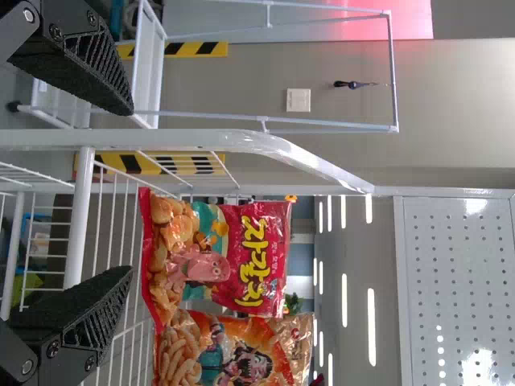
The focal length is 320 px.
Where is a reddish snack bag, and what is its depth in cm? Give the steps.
Pixel: (258, 236)
Endpoints: (246, 312), (256, 202)
Size in the image = sqrt((256 - 246)^2 + (312 - 202)^2) = 110 px
Real size ≈ 15.0 cm
Depth = focal length * real size / size in the image = 320 * 15.0 / 110 = 43.6 cm
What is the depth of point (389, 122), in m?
1.513
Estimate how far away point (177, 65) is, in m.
1.659
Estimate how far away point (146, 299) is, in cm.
37.5
